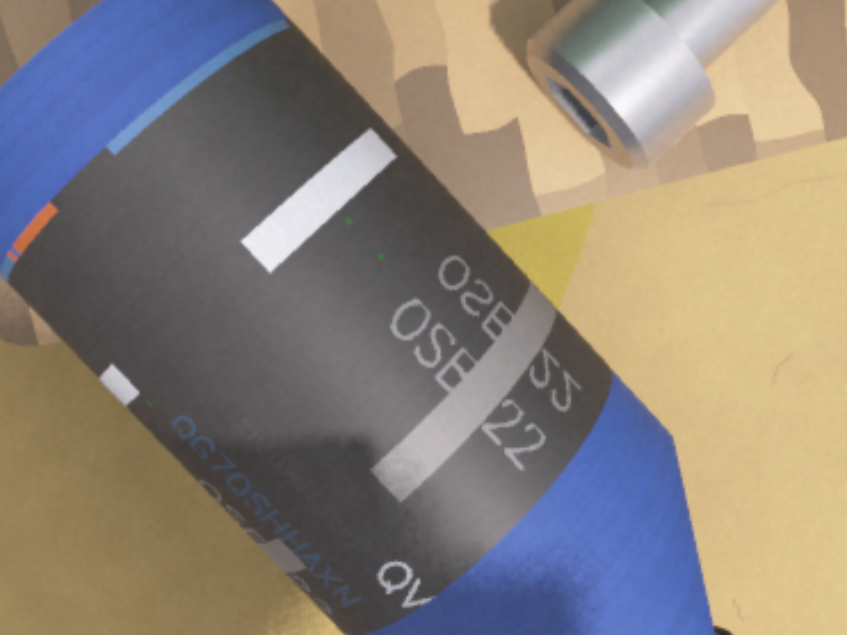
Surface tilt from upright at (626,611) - 57°
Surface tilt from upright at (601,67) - 74°
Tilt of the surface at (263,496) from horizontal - 41°
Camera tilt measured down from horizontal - 83°
